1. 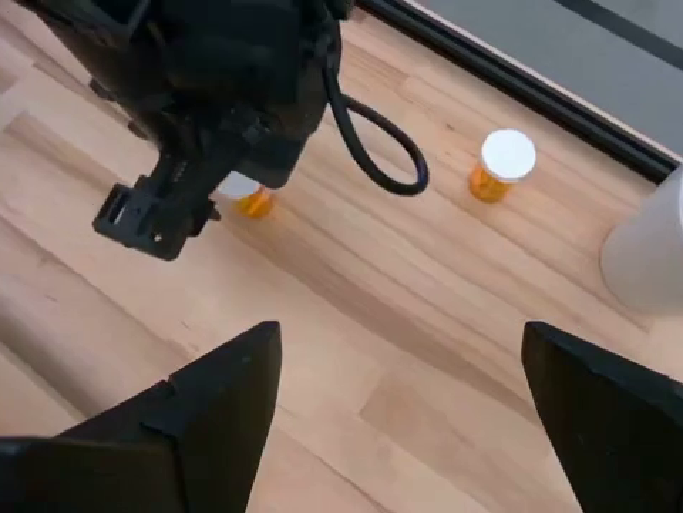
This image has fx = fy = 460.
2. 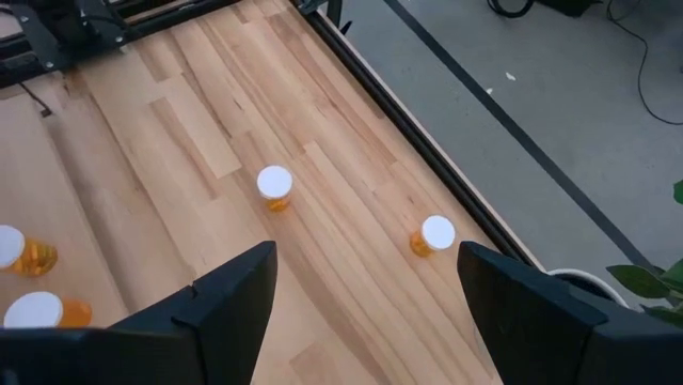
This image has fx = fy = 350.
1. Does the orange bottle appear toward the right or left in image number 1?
right
